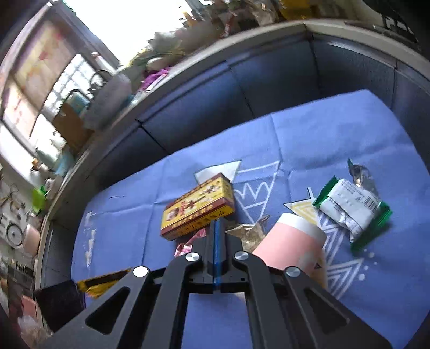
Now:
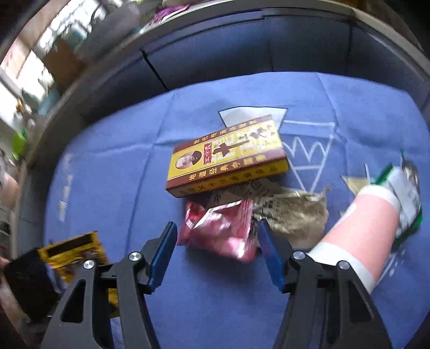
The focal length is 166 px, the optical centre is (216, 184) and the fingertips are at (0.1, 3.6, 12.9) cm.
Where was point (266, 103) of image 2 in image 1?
[227, 159]
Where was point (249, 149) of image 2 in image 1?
[204, 202]
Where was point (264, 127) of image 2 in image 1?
[215, 184]
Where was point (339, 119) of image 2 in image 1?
[284, 155]
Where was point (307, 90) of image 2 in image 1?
[259, 137]
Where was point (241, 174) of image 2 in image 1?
[201, 220]
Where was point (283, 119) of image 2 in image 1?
[237, 171]
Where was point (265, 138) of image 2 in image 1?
[214, 192]
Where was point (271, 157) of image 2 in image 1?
[216, 206]
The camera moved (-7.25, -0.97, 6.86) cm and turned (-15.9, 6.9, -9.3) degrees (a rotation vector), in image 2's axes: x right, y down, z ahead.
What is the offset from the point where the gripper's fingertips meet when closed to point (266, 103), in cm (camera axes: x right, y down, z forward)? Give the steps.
In image 1: (227, 159)
Lens distortion: too large to triangulate
Depth ≈ 20.3 cm
Right of the camera ≈ 6.9 cm
Down from the camera ≈ -11.2 cm
Offset = (right, down, depth) − fingertips = (6.9, -11.2, 20.3) − (0.1, 3.6, 12.9) = (6.8, -14.8, 7.4) cm
Between the fingers? no
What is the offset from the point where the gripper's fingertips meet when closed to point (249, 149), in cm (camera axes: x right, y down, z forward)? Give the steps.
In image 1: (204, 202)
Lens distortion: small
With the camera's turn undone = (204, 202) rotated by (15.9, -6.9, 9.3) degrees = (184, 152)
Parallax in x = 184 − 249 = -65 px
Pixels from centre = 184 − 216 = -32 px
Depth = (focal length × move right − pixels from centre × move ahead) ÷ parallax = (166 × (-7.25) − (-32) × 6.86) ÷ (-65) = (-1203.5 − (-219.52)) ÷ (-65) = -983.98 ÷ (-65) = 15.1 cm
Right of the camera ≈ 3.2 cm
Down from the camera ≈ -3.2 cm
Offset = (right, down, depth) − fingertips = (3.2, -3.2, 15.1) − (0.1, 3.6, 12.9) = (3.1, -6.8, 2.2) cm
Between the fingers? no
